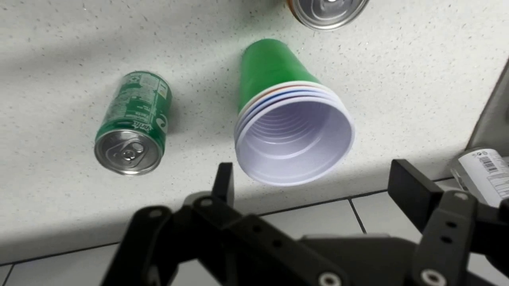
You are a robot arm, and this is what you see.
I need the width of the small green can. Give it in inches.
2.2 in
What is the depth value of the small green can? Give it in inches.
9.6 in
